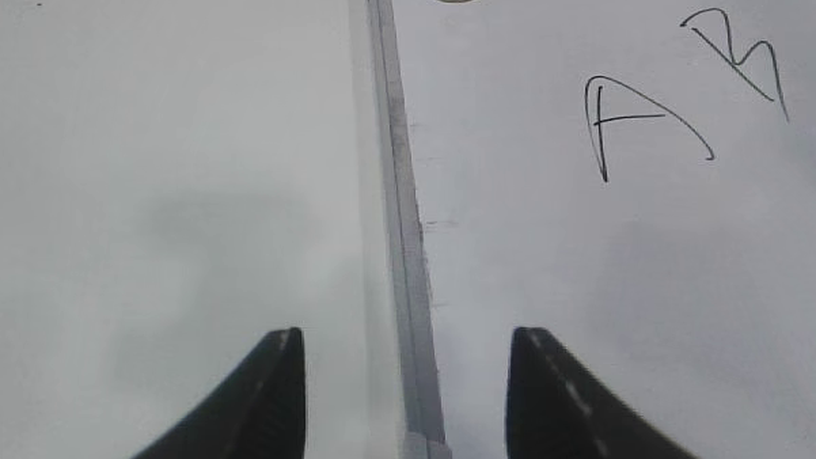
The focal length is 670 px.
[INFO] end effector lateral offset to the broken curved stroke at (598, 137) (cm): 12.6 to the right
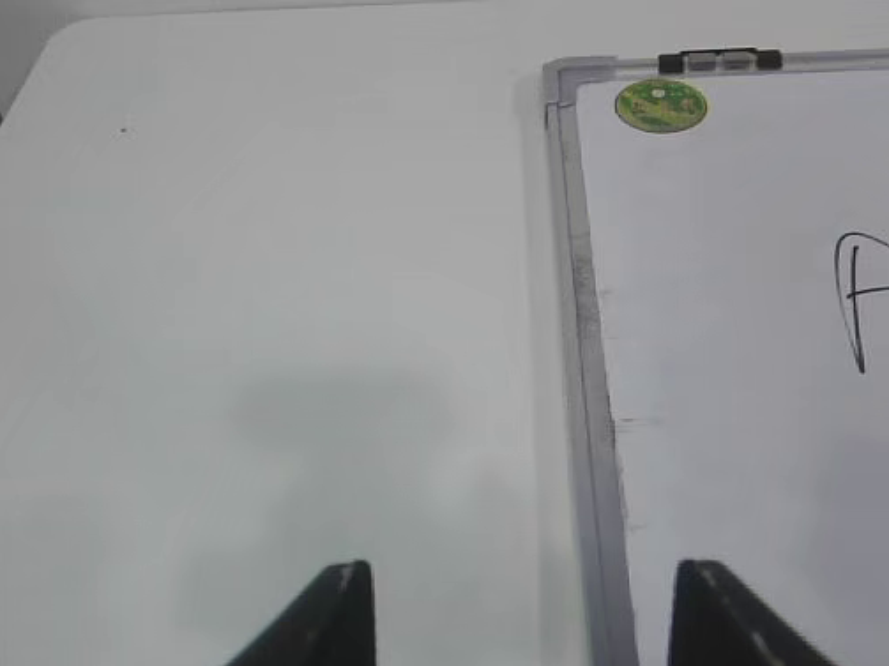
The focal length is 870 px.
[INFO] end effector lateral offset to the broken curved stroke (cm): 16.8 to the right
